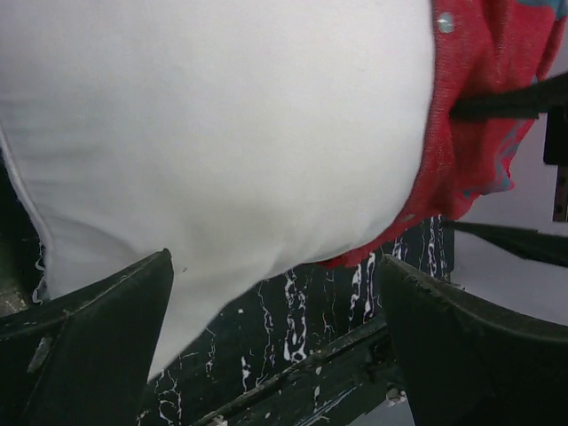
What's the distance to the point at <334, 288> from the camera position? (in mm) 485
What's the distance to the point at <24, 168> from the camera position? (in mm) 131
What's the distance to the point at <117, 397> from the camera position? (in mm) 98
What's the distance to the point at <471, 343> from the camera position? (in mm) 75
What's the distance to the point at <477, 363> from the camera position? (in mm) 73
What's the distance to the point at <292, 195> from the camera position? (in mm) 164
